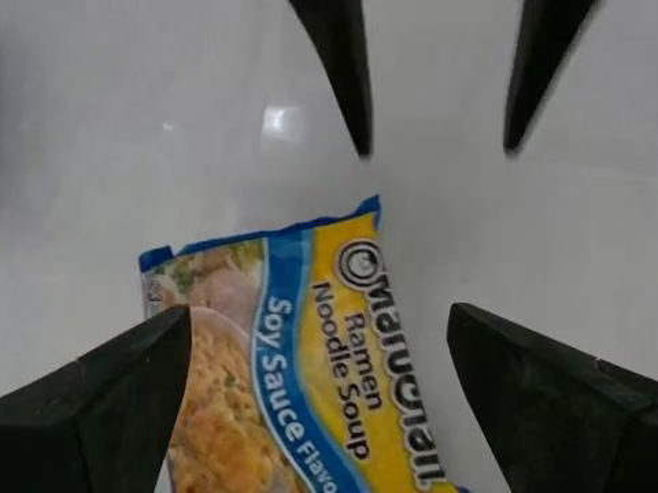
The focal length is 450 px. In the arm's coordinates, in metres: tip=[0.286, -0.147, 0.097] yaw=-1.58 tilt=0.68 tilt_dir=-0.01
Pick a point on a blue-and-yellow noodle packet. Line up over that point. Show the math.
Blue-and-yellow noodle packet: at (303, 419)
Spot straight below the gripper: (314, 357)
Gap right in the image ≈ -0.005 m
Gap up in the image ≈ -0.024 m
Image right, in the arm's axes = (cos(yaw), sin(yaw)) = (cos(-1.58), sin(-1.58)) = (-0.009, -1.000)
Image up, in the arm's axes = (-sin(yaw), cos(yaw)) = (1.000, -0.009)
Move = gap right * image right + gap up * image up = -0.005 * (-0.009, -1.000) + (-0.024) * (1.000, -0.009) = (-0.024, 0.005) m
Target = tip + move = (0.286, -0.147) + (-0.024, 0.005) = (0.262, -0.142) m
Distance to move = sqrt((-0.024)^2 + 0.005^2) = 0.025 m
Lined up before moving (within 0.02 m)? 0.025 >= 0.02, so no
